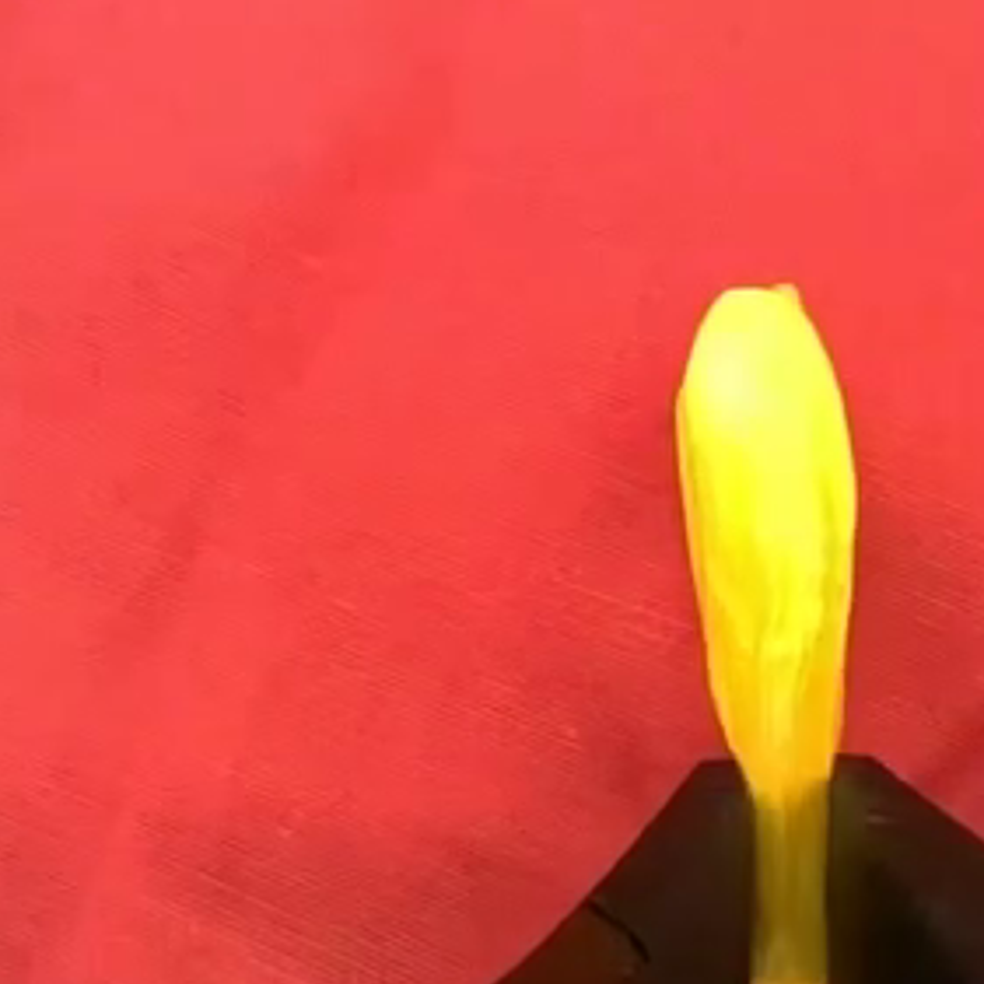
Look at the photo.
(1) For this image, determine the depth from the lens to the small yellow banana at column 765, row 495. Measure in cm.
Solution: 10.2 centimetres
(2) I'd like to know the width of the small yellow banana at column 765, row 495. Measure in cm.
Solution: 1.3 centimetres
